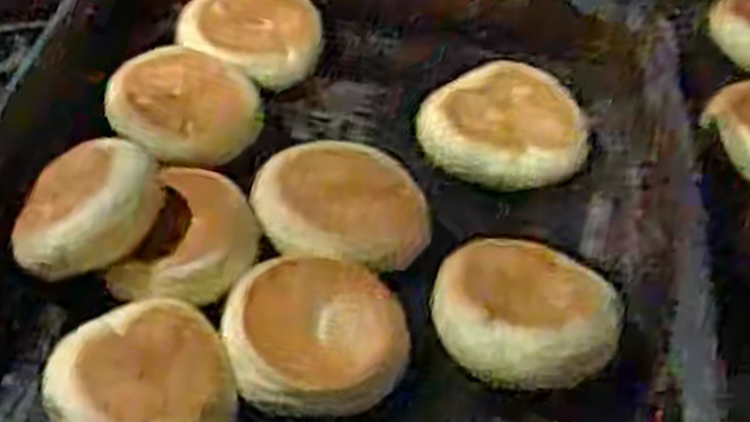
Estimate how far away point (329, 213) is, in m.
0.60
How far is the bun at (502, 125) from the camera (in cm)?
66.3
